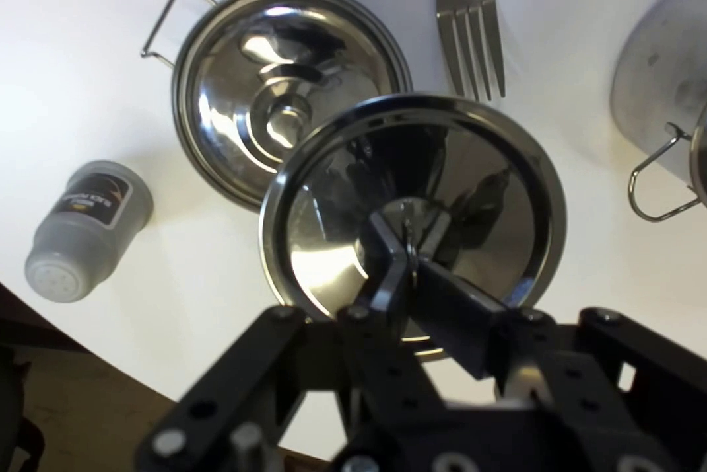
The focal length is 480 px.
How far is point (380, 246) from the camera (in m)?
0.162
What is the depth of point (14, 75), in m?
0.228
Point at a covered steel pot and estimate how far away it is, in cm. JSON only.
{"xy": [296, 86], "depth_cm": 19.2}
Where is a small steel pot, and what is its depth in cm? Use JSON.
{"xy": [659, 86], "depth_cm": 19.7}
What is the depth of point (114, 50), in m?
0.222
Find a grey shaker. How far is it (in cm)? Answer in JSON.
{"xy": [90, 225], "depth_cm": 23.2}
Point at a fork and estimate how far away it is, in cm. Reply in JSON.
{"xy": [492, 39], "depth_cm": 21.2}
